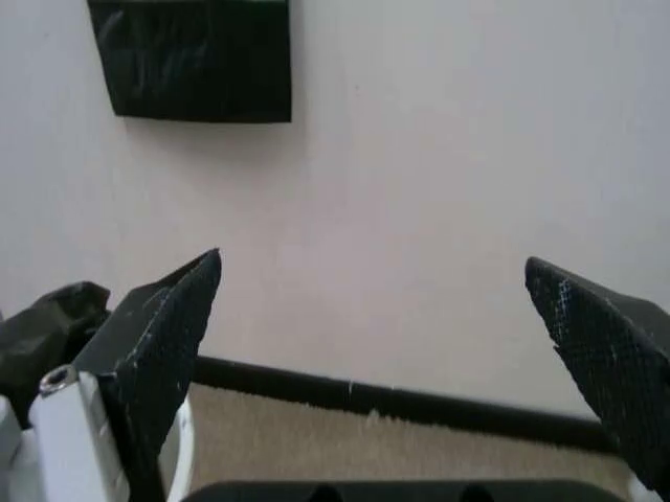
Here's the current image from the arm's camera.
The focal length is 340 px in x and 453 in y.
From the viewpoint of this photo, the spot at column 419, row 264 is 53.6 centimetres away.
Ranking the spot at column 574, row 253 and the spot at column 157, row 214 by depth, the farther comes out as the spot at column 157, row 214.
The actual distance between the spot at column 419, row 264 and the spot at column 387, row 162 is close to 13.2 centimetres.
The camera is separated from the spot at column 387, row 162 by 49.5 centimetres.
Judging by eye, the spot at column 615, row 214 is 45.8 centimetres from the camera.
From the lens, the spot at column 103, row 88 is about 54.2 centimetres away.
